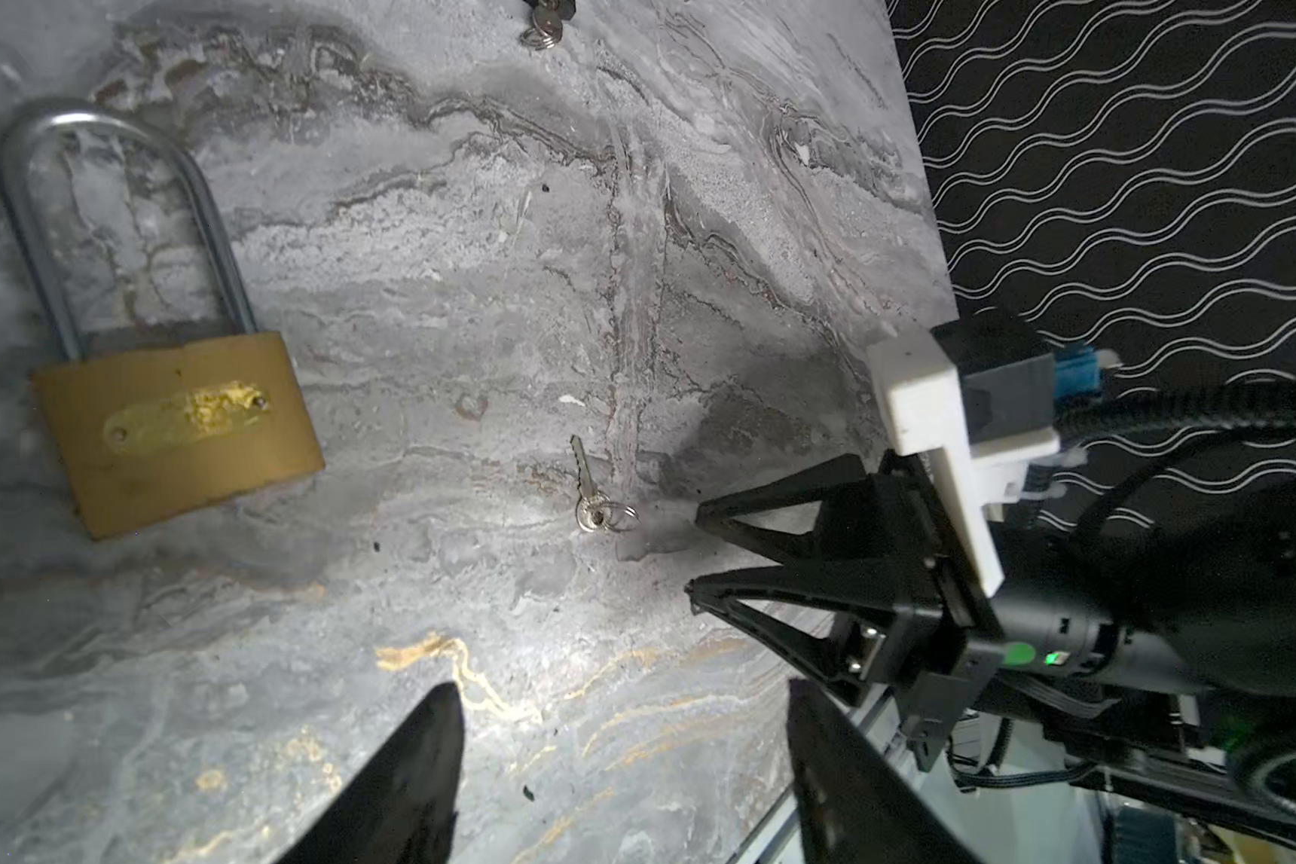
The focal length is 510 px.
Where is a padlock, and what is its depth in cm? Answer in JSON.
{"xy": [177, 428], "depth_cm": 14.5}
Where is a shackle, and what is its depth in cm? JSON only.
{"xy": [51, 114], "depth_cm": 14.8}
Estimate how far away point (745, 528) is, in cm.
25.7
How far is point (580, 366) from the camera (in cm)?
25.6
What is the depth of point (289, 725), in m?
0.163
